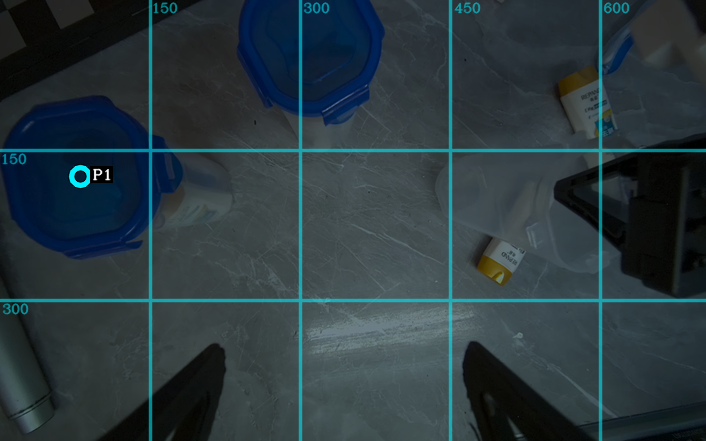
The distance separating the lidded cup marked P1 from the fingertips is 17.6 cm.
